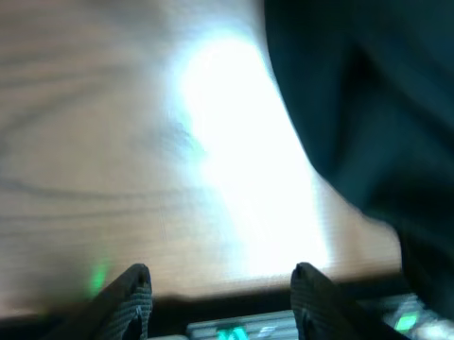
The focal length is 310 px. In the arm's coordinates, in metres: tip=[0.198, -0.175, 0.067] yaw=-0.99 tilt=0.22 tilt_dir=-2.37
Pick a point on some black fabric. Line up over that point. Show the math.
Black fabric: at (399, 70)
Going straight down, the gripper lands at: (214, 140)
Error right in the picture ≈ 0.079 m
Error up in the picture ≈ 0.039 m
Picture right, in the arm's axes = (cos(yaw), sin(yaw)) = (cos(-0.99), sin(-0.99)) = (0.549, -0.836)
Picture up, in the arm's axes = (-sin(yaw), cos(yaw)) = (0.836, 0.549)
Move = error right * picture right + error up * picture up = 0.079 * (0.549, -0.836) + 0.039 * (0.836, 0.549) = (0.076, -0.045) m
Target = tip + move = (0.198, -0.175) + (0.076, -0.045) = (0.274, -0.220) m
Distance to move = sqrt(0.076^2 + (-0.045)^2) = 0.088 m
Lined up already (within 0.02 m)? 0.088 >= 0.02, so no
